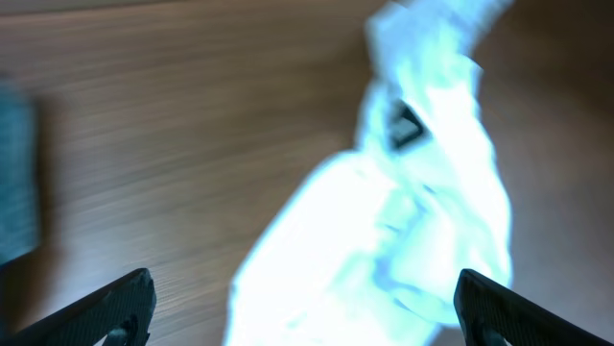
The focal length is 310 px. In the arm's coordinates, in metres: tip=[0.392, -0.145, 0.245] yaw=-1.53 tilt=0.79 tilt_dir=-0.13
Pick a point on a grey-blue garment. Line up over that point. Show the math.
Grey-blue garment: pixel (17, 159)
Where the gripper would land: (266, 278)
Offset right in the picture ≈ -0.251 m
Offset up in the picture ≈ 0.110 m
Picture right, in the arm's axes = (cos(yaw), sin(yaw)) = (cos(-1.53), sin(-1.53)) = (0.041, -0.999)
Picture up, in the arm's axes = (-sin(yaw), cos(yaw)) = (0.999, 0.041)
Move = offset right × picture right + offset up × picture up = -0.251 × (0.041, -0.999) + 0.110 × (0.999, 0.041) = (0.100, 0.255) m
Goal = tip + move = (0.392, -0.145) + (0.100, 0.255) = (0.492, 0.110) m
Distance to move = √(0.100² + 0.255²) = 0.274 m
Lined up to begin with (within 0.02 m)? 0.274 ≥ 0.02, so no
